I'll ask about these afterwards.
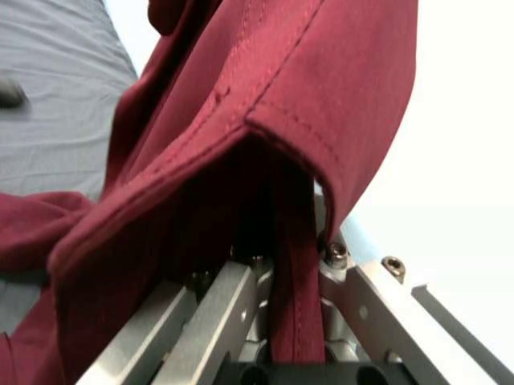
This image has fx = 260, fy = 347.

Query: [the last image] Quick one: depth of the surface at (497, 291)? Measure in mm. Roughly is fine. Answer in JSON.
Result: {"value_mm": 438}
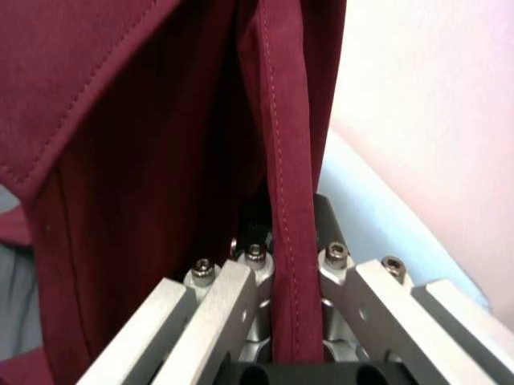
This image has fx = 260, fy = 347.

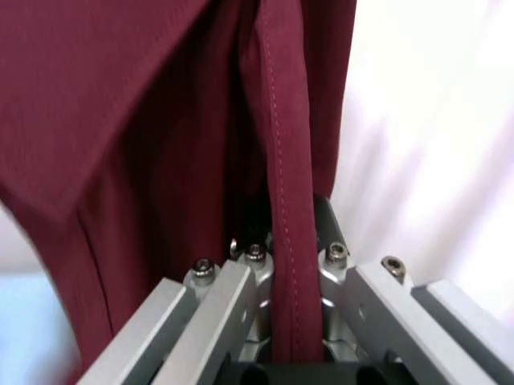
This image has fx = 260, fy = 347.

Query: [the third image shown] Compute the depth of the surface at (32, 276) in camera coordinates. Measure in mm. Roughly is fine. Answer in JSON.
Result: {"value_mm": 505}
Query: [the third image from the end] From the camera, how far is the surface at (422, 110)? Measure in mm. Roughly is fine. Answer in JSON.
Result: {"value_mm": 503}
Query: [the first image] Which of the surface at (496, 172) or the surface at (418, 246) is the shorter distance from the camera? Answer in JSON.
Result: {"value": "surface at (496, 172)"}
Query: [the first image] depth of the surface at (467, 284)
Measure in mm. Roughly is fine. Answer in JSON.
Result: {"value_mm": 463}
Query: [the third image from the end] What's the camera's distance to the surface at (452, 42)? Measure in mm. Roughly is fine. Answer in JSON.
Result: {"value_mm": 467}
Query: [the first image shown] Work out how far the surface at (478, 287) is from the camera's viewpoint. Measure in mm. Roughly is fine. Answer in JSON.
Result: {"value_mm": 454}
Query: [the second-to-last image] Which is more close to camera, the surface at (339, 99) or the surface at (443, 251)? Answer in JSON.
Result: {"value": "surface at (443, 251)"}
